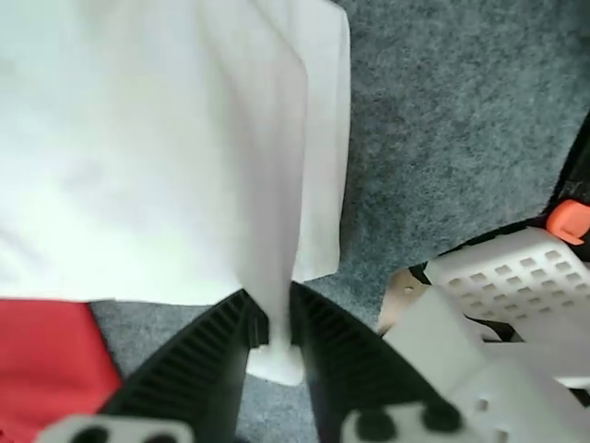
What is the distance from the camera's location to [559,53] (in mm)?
158

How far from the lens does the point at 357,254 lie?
0.622 feet

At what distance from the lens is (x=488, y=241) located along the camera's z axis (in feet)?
0.621

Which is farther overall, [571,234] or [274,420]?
[274,420]

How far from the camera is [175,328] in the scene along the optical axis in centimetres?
20.2

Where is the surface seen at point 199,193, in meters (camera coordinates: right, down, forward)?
(-0.036, -0.011, 0.160)

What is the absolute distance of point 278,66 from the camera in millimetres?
145

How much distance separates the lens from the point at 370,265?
19.2 cm

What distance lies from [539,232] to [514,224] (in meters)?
0.012

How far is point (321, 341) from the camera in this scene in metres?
0.104

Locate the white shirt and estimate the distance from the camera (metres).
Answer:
(139, 138), 0.156 metres

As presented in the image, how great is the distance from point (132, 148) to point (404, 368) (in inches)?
4.86

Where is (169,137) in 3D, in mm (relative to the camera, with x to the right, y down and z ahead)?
(-46, -31, 153)

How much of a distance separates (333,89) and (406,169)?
4.6 centimetres

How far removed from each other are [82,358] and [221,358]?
0.119 metres

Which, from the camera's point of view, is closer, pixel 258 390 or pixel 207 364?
pixel 207 364

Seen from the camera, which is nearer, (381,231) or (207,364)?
(207,364)

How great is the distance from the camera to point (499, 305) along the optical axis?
190 mm
